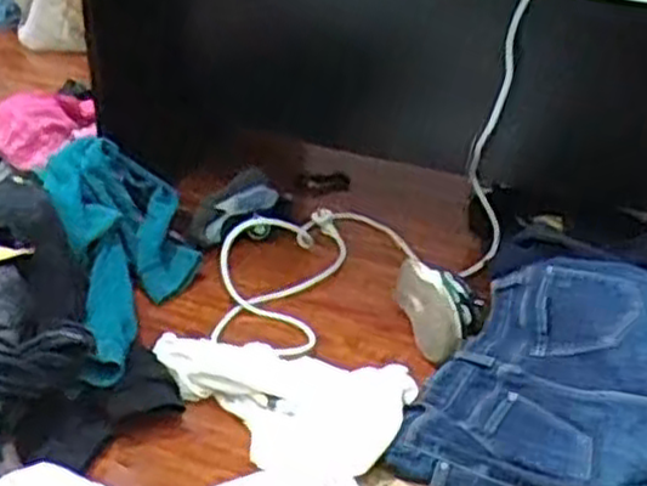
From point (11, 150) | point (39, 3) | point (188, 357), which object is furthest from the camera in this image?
point (39, 3)

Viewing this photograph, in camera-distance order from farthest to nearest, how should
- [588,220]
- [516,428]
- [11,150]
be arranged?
[11,150], [588,220], [516,428]

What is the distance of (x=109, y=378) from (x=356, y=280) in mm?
428

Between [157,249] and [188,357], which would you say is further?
[157,249]

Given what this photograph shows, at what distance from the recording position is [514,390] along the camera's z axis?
42.43 inches

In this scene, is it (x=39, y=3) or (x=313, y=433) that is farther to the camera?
(x=39, y=3)

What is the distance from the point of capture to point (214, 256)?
137.4 cm

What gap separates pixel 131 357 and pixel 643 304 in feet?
2.126

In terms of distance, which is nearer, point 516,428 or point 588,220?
point 516,428

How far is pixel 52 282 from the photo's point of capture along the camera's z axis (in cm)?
112.6

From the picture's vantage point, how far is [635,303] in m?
1.078

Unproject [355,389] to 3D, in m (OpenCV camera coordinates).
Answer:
(0.039, 0.183, 1.108)

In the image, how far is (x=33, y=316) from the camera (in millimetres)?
1116

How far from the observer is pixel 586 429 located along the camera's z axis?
1016 mm

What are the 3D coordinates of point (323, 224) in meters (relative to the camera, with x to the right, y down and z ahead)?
(0.000, -0.032, 1.532)

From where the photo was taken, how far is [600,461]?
0.978 metres

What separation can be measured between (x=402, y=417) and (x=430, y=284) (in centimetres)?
28.2

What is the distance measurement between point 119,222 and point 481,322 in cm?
56.0

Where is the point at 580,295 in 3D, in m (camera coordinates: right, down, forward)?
(0.325, 0.067, 1.113)

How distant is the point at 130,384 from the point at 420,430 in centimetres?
36.8

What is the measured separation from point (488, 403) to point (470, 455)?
0.097m

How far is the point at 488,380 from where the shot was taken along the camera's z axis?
1.093 m

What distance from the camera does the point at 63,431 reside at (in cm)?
105.4
